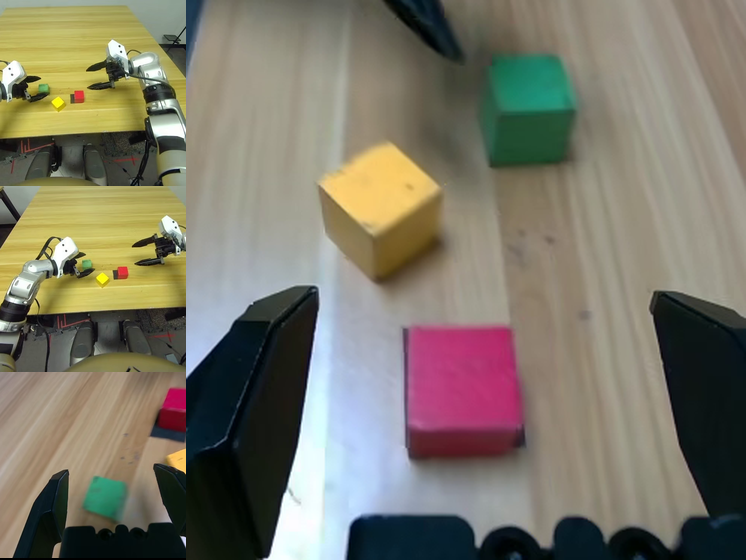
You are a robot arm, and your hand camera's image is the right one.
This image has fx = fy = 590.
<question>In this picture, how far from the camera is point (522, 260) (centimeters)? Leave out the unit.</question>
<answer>29</answer>
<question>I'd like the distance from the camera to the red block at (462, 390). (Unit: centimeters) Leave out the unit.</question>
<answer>21</answer>
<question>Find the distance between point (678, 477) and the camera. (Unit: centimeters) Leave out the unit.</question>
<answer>24</answer>
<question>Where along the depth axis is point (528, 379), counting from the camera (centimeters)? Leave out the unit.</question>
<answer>26</answer>
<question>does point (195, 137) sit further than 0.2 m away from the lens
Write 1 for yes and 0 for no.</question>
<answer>1</answer>
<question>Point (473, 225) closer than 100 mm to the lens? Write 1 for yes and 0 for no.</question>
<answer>0</answer>
